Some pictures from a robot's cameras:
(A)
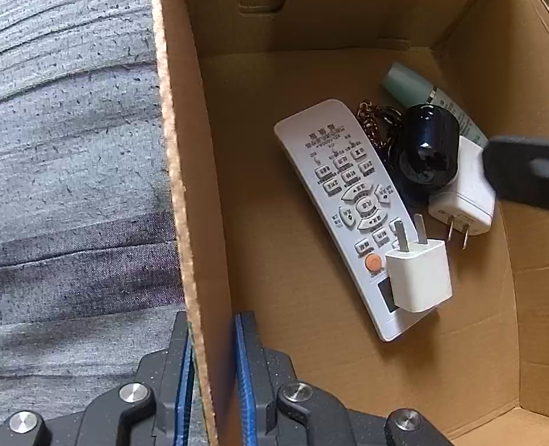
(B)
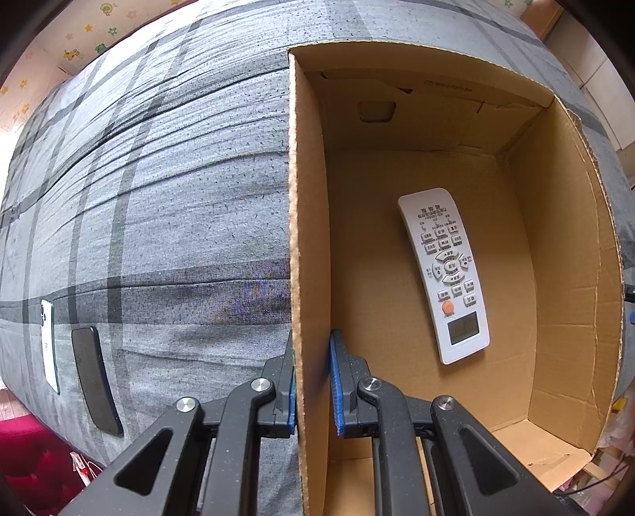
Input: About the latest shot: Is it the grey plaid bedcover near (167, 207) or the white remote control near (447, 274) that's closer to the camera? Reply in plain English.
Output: The white remote control, by the look of it.
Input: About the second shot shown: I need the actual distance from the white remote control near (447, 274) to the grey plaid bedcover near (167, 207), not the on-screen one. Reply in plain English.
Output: I get 272 mm.
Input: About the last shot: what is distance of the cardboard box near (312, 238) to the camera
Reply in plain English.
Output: Around 100 mm.
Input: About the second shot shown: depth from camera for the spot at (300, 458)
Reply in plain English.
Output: Estimated at 74 mm.
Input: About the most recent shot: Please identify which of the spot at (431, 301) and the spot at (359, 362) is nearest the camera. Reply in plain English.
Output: Looks like the spot at (359, 362).
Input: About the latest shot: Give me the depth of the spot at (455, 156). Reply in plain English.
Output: The depth is 192 mm.
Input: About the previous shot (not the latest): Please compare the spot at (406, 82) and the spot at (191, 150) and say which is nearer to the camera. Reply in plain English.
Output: It's the spot at (191, 150).
